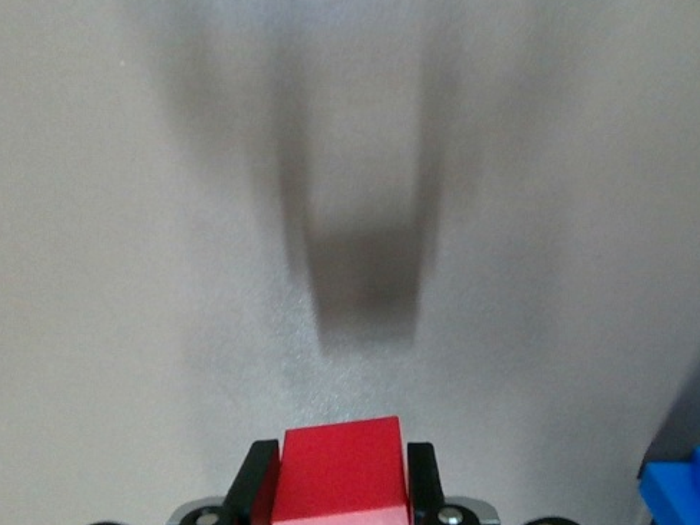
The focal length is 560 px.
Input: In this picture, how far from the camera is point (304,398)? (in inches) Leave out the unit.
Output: 8.9
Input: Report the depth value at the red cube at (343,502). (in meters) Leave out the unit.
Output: 0.136
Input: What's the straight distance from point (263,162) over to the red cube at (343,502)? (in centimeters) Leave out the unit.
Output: 10.8
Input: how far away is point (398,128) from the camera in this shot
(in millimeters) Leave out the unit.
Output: 180
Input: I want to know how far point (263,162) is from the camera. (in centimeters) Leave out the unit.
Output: 18.5
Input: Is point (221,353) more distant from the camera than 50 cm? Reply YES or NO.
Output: NO.
